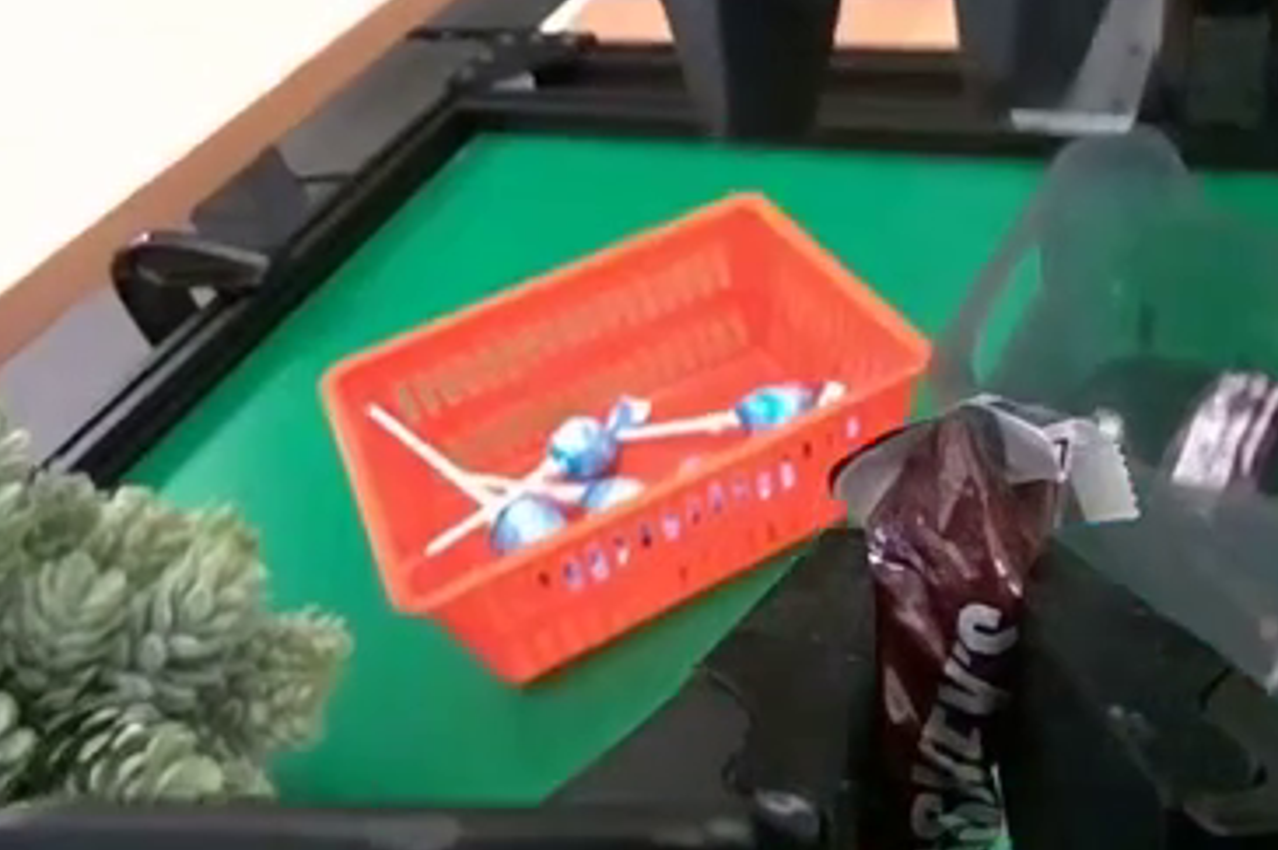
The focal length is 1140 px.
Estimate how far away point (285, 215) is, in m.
0.51
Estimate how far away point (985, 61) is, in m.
0.09
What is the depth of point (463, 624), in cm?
27.9
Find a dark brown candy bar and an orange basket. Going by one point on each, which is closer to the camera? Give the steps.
Dark brown candy bar: pixel (961, 519), depth ~ 9.5 cm
Orange basket: pixel (712, 309), depth ~ 39.4 cm
Compare the depths: 9.5 < 39.4
Closer: dark brown candy bar
